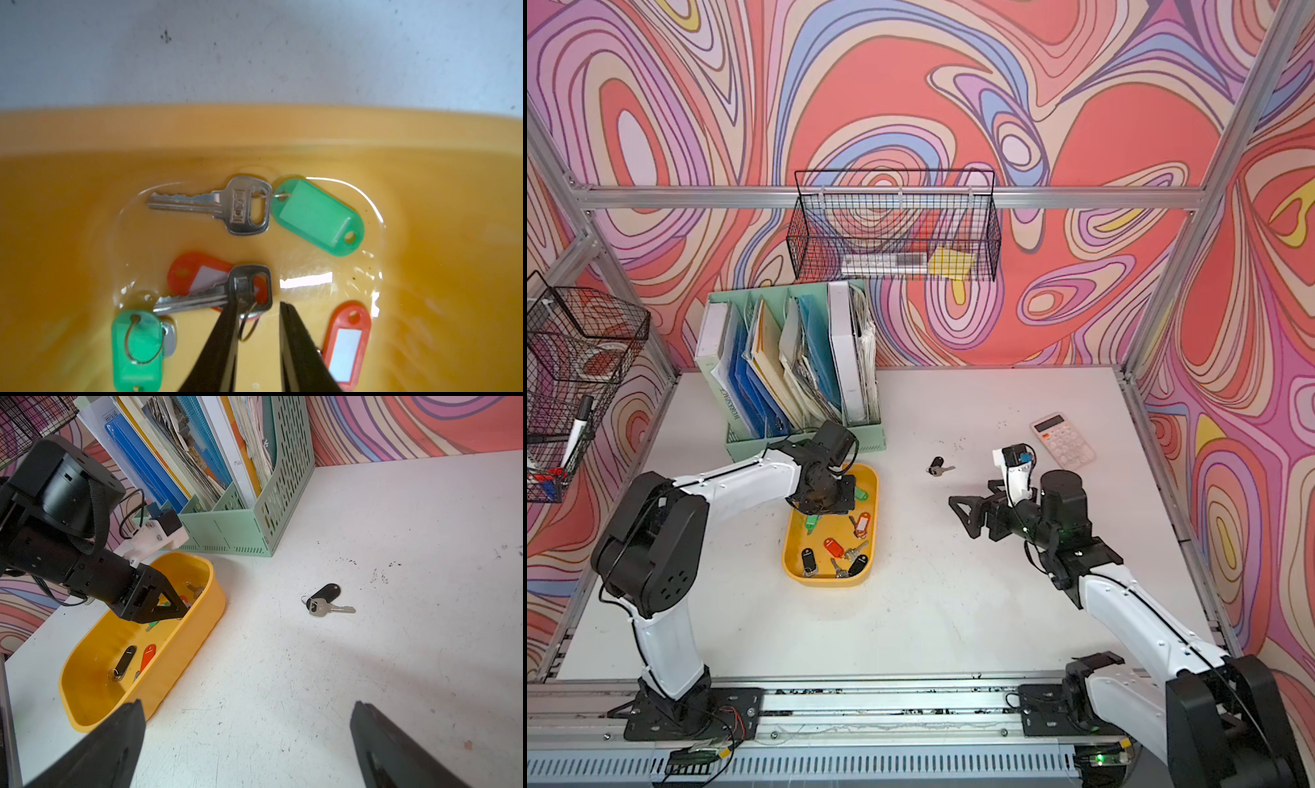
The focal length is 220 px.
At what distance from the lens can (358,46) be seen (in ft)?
0.311

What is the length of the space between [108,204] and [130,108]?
3.8 centimetres

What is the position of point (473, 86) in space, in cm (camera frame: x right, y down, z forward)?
(9.9, -4.9, 10.4)

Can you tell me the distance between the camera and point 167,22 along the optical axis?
3.32 inches

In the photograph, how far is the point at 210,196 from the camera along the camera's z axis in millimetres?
96

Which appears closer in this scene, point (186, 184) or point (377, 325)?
point (186, 184)

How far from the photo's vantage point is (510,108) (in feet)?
0.355

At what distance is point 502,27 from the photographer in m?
0.101

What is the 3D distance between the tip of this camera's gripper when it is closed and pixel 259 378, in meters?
0.048

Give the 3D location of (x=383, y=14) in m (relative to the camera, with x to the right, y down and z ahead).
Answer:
(0.052, -0.073, 0.094)

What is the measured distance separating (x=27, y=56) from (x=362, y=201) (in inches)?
5.85

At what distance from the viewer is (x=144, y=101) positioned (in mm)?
88

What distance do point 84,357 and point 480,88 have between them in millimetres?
213

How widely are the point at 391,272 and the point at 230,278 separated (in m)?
0.082

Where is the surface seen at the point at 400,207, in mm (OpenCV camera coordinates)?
(67, 5, 107)

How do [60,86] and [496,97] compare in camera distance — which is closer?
[60,86]

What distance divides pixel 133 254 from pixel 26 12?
0.310 ft

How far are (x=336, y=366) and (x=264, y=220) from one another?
0.087m

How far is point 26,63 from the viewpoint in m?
0.081

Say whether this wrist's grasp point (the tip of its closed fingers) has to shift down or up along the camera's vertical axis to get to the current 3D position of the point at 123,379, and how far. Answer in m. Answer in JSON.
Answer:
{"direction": "down", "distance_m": 0.033}

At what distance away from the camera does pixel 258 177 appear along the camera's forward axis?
9.7cm

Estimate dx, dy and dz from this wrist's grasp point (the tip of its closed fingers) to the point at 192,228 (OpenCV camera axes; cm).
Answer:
(-2.9, -3.5, 0.3)

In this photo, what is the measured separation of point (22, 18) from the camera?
0.078 m

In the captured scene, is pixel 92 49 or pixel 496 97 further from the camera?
pixel 496 97

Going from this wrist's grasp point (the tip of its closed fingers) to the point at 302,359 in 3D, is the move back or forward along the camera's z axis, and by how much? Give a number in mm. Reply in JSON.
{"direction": "back", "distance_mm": 31}
